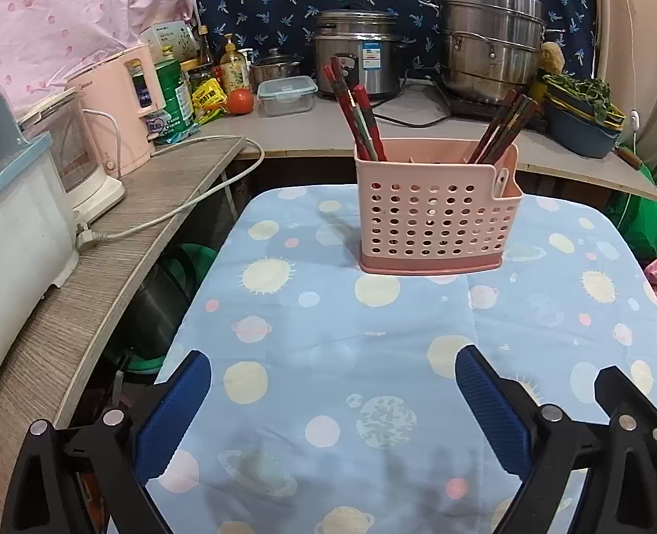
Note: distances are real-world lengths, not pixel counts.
The distance of the spot at (318, 253) from the spot at (464, 416) is about 26.8 centimetres.
The z-distance from the camera to the spot at (560, 288) is 31.7 centimetres.
In camera coordinates, the spot at (392, 176) has a depth of 28.1 centimetres.
The spot at (318, 253) appears at a camera distance of 40.9 centimetres.
Comparing how far the spot at (414, 321) and the spot at (464, 416) are from the camera, the farther is the spot at (414, 321).
Comparing how far the spot at (293, 272) and the spot at (145, 360) are from the camera, the farther is the spot at (145, 360).
From the spot at (392, 176) to the spot at (145, 360) it is 52.1 centimetres.
